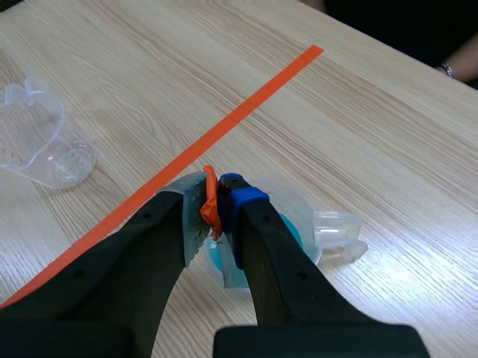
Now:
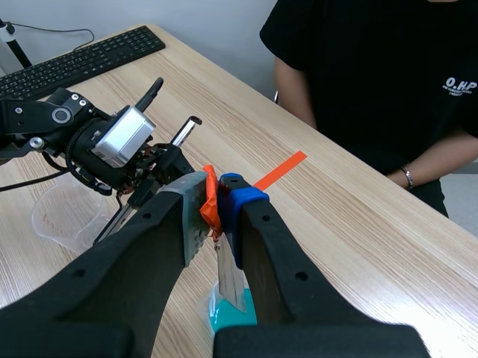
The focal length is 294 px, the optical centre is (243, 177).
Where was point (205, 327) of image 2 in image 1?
[208, 259]
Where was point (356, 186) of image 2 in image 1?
[389, 81]
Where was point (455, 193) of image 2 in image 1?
out of view
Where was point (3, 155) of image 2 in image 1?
out of view
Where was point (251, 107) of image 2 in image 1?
[249, 0]
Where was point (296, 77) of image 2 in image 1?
out of view
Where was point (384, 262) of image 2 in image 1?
[430, 168]
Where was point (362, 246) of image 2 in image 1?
[401, 152]
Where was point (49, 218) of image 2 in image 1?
[17, 153]
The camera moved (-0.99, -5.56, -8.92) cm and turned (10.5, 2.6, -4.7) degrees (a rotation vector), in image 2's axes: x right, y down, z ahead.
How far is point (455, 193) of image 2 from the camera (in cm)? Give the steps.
Same point in image 1: out of view, so can't triangulate
Depth ~ 132.8 cm
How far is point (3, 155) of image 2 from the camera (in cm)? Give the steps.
Same point in image 1: out of view, so can't triangulate
Depth ~ 26.0 cm
